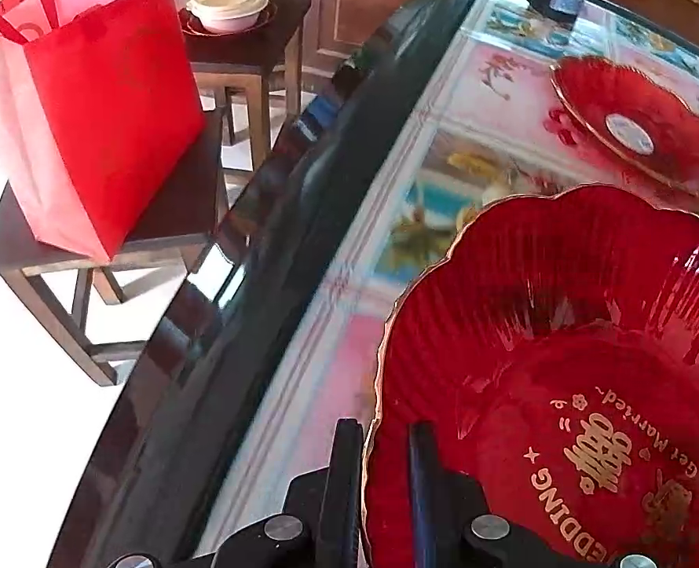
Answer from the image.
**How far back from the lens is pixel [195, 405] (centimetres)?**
Around 18.2 centimetres.

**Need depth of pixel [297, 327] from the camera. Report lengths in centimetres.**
That's 20.6 centimetres.

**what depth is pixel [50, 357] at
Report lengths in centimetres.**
Maybe 91.6 centimetres.

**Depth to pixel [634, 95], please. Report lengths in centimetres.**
Maybe 33.6 centimetres.

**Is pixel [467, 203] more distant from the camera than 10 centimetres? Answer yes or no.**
yes

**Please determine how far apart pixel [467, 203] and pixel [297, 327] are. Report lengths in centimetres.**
That's roughly 11.9 centimetres.

